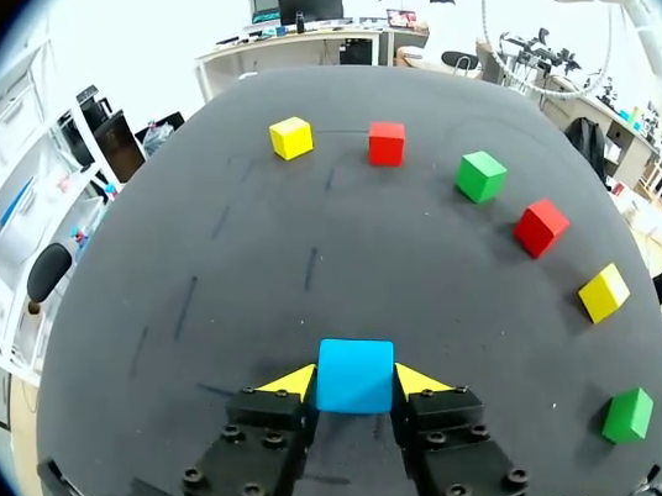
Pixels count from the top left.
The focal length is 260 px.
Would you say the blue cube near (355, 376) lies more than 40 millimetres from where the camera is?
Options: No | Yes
Yes
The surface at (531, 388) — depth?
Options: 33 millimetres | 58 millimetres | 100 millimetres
100 millimetres
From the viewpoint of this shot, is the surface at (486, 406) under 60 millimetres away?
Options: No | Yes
No
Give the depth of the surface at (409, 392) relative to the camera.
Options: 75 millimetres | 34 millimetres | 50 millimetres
75 millimetres
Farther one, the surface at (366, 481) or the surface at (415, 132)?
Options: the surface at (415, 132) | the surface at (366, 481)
the surface at (415, 132)
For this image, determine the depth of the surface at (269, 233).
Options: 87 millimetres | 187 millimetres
187 millimetres
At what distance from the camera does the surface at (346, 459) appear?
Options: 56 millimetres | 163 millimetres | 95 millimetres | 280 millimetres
95 millimetres
